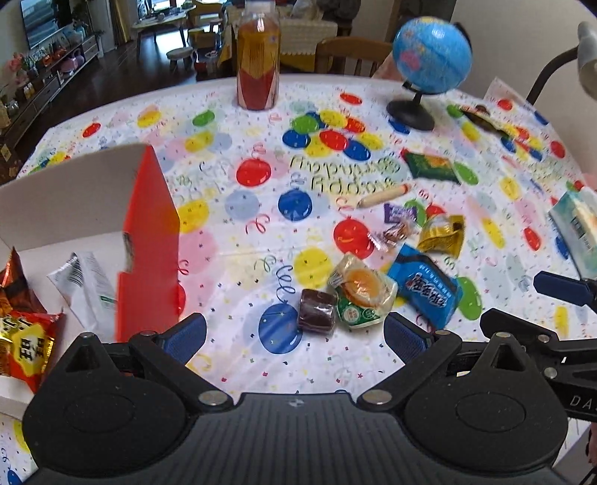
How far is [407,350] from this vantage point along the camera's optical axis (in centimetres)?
10.8

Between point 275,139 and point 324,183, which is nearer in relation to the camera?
point 324,183

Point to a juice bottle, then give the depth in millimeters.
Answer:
[258, 63], 343 millimeters

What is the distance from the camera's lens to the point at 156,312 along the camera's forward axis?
0.180 metres

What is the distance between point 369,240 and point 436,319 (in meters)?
0.109

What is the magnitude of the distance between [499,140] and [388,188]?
38.5 centimetres

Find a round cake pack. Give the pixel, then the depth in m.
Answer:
(361, 295), 0.224 m

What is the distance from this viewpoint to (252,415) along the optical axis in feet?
0.176

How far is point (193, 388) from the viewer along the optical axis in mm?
63

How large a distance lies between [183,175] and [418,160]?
320mm

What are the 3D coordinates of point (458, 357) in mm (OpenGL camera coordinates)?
(57, -38, -80)

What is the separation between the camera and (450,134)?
43.5cm

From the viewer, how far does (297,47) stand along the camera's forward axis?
59.92 inches

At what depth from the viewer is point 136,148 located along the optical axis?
0.644 feet

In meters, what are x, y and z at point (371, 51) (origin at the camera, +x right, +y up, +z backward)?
(0.239, 0.623, -0.696)

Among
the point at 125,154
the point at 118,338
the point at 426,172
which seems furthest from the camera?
the point at 426,172

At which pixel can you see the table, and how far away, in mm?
[231,261], 265 mm

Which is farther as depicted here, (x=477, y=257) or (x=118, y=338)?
(x=477, y=257)

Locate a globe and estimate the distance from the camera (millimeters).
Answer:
(428, 59), 307 millimeters

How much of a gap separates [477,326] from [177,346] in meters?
0.283

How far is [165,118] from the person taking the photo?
0.394 m

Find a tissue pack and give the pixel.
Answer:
[578,228]

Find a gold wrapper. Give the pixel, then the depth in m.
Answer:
(442, 233), 0.268 m
